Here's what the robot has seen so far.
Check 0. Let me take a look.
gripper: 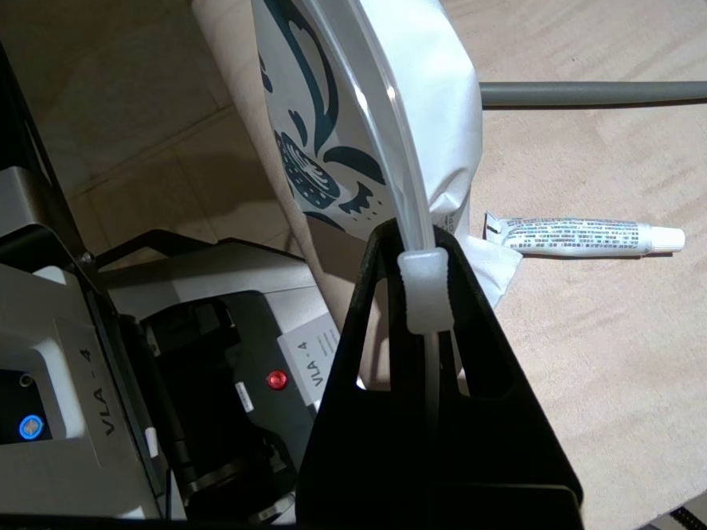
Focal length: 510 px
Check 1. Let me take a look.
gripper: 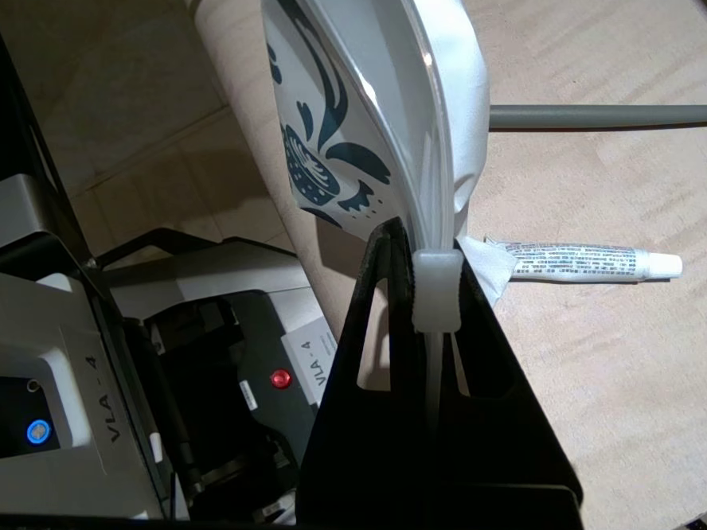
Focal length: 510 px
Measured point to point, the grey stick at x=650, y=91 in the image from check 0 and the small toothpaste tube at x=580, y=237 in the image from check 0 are 7.4 cm apart.
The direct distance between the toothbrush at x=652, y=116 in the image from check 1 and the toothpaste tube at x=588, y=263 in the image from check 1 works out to 7.2 cm.
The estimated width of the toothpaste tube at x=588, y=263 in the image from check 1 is 1.5 cm.
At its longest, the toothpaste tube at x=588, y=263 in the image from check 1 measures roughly 6.3 cm.
